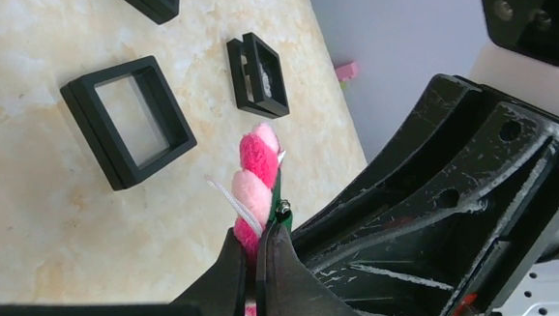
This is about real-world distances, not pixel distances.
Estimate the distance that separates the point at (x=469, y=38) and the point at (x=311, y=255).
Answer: 588 millimetres
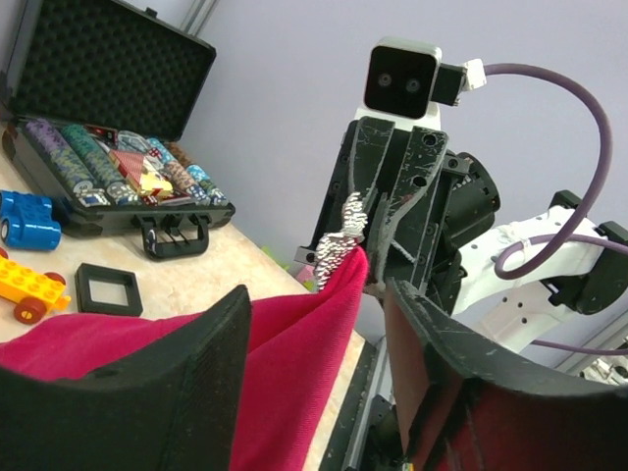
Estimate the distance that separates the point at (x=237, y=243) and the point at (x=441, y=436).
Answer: 800 millimetres
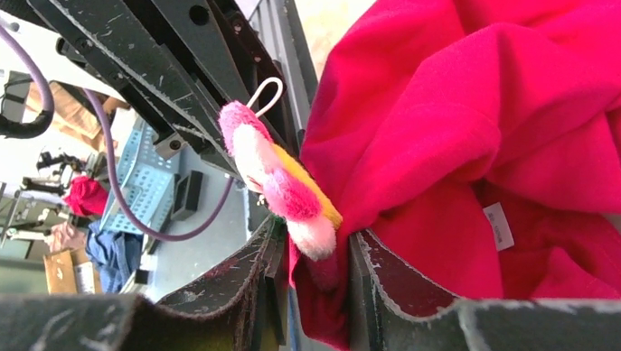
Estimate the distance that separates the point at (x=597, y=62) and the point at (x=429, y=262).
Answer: 120 millimetres
